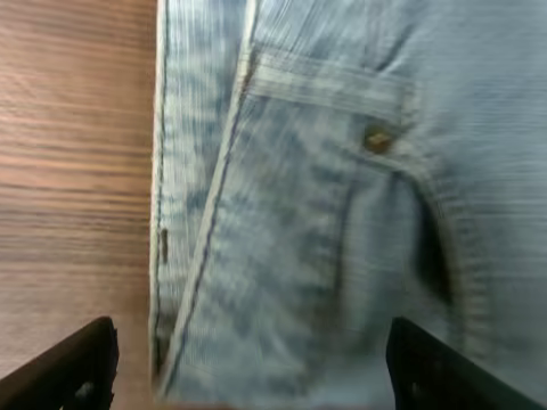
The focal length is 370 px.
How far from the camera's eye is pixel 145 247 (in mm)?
115

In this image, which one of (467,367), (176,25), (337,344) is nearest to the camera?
(467,367)

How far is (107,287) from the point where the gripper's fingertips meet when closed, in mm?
52

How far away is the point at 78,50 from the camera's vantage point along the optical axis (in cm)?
10.3

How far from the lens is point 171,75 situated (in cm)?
10.5

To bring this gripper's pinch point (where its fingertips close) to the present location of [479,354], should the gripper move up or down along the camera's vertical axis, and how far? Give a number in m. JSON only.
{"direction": "down", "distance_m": 0.022}

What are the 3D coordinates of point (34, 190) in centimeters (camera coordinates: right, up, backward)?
(-7.1, 0.4, -10.5)

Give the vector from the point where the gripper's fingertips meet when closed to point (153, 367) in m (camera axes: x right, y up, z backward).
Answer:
(-0.035, -0.020, -0.025)

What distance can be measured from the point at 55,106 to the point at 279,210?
0.240 feet

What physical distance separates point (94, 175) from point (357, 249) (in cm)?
8.7

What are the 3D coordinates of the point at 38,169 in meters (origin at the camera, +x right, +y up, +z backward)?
(-0.069, 0.011, -0.105)

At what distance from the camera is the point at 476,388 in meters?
0.06

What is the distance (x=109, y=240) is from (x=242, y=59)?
0.224ft

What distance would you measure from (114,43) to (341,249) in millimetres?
94

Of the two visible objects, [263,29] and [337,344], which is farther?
[337,344]

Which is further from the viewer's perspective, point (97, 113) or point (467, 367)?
point (97, 113)

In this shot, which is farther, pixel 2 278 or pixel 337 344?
pixel 337 344

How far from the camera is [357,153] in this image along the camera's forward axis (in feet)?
0.40

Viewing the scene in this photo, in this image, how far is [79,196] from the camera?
10.9cm

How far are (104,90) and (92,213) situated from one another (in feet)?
0.12

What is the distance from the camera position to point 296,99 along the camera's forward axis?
114 mm

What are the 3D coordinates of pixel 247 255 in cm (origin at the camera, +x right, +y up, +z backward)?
(-0.8, -1.6, -11.8)

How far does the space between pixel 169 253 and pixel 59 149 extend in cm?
4.4

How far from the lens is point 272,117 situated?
11.4cm

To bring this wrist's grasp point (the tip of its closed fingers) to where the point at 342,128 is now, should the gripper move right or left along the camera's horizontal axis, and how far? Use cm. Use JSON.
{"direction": "right", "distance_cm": 2.7}

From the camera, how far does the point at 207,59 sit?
0.349ft

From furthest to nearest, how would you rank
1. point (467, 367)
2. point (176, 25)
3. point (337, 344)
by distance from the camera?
point (337, 344)
point (176, 25)
point (467, 367)
